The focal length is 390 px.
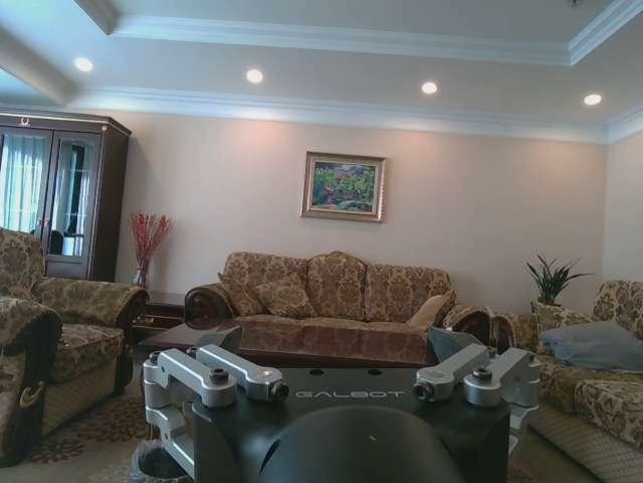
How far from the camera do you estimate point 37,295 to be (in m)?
2.350

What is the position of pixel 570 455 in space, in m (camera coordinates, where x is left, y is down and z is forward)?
(-1.287, 1.070, 1.978)

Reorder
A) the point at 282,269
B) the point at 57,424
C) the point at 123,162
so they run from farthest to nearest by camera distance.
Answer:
1. the point at 123,162
2. the point at 282,269
3. the point at 57,424

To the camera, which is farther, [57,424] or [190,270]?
[190,270]

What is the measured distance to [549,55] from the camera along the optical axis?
2.919 meters

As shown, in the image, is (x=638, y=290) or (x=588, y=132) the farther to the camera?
(x=588, y=132)

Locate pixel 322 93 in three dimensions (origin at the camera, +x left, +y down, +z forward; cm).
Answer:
(-5.3, -144.8, 376.6)

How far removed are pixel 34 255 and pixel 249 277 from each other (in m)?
1.622

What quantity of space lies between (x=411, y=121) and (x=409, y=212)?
923mm

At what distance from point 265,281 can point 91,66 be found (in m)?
2.524

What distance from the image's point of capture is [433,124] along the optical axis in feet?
12.917

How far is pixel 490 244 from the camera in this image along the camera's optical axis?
12.714ft

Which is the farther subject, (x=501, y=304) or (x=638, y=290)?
(x=501, y=304)

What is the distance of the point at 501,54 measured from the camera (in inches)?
115.01

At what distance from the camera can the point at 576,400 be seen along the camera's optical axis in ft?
6.193

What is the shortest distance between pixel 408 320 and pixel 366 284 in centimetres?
48.7

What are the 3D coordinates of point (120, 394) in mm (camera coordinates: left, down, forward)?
(1225, 939, 2440)

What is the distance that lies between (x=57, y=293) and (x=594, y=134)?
4854 millimetres

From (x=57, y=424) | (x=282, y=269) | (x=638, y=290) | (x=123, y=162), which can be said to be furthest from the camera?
(x=123, y=162)

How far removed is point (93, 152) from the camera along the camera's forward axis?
140.07 inches

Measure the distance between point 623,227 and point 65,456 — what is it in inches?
178.04

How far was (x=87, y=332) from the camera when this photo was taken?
2079 mm

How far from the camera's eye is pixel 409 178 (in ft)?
12.866
